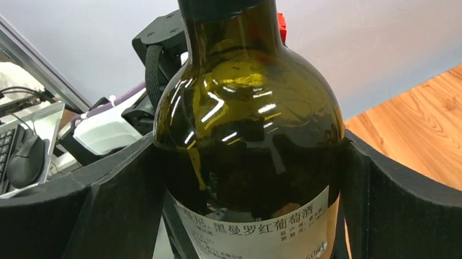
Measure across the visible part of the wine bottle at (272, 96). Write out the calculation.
Real size ≈ 6.6 cm
Edges: (162, 96), (334, 96)
Apparent size = 334 - 162 = 172 px
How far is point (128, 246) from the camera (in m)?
0.095
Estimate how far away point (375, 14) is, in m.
0.721
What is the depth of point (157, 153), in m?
0.119
